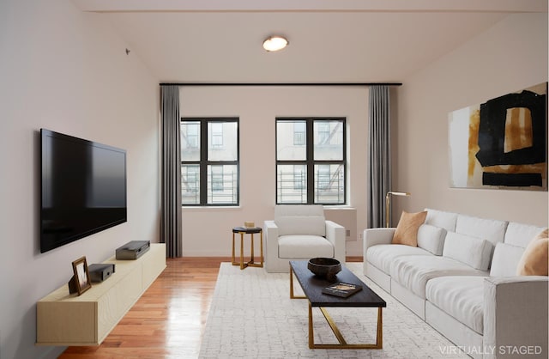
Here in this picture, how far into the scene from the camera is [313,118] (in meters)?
6.24

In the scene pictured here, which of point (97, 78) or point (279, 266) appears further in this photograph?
point (279, 266)

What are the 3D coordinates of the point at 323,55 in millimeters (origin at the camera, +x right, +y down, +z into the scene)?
(645, -1620, 4707)

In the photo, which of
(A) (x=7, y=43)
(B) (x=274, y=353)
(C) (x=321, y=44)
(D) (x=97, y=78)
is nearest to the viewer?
(A) (x=7, y=43)

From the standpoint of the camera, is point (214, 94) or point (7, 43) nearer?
point (7, 43)

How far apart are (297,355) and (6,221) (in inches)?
81.0

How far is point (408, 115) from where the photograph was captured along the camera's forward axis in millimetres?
5762

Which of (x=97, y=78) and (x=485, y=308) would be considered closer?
(x=485, y=308)

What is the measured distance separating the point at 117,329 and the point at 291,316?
149 centimetres

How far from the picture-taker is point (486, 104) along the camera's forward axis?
12.8 feet

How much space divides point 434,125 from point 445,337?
3.13 m

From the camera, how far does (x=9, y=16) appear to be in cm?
219

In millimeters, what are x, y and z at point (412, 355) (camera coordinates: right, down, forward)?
(964, 1228, 2521)

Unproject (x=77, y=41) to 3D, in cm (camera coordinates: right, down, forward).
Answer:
(-168, -118, 308)

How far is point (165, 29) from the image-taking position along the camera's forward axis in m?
3.91

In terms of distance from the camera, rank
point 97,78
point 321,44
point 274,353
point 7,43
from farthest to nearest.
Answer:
point 321,44 > point 97,78 > point 274,353 > point 7,43

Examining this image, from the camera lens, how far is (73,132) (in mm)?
2998

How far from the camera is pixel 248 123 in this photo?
599cm

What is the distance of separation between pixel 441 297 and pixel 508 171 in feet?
5.47

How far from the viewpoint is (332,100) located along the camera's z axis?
20.0ft

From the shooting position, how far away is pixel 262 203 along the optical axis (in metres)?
6.00

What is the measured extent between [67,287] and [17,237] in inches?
25.9

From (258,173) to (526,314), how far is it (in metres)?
4.32
